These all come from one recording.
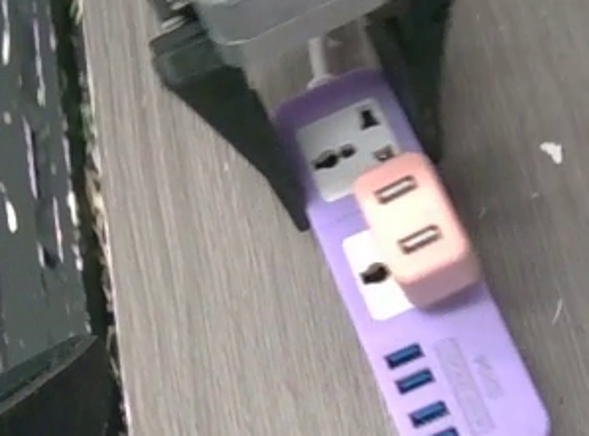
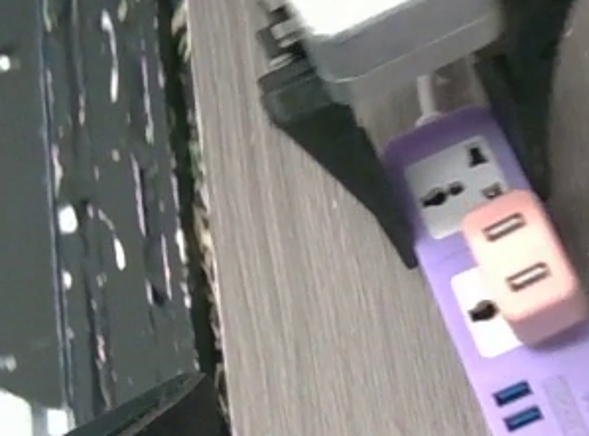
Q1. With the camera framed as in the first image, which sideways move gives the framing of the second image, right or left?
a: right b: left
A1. b

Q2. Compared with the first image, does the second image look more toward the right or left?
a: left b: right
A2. a

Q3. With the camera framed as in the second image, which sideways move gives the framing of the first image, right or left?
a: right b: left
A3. a

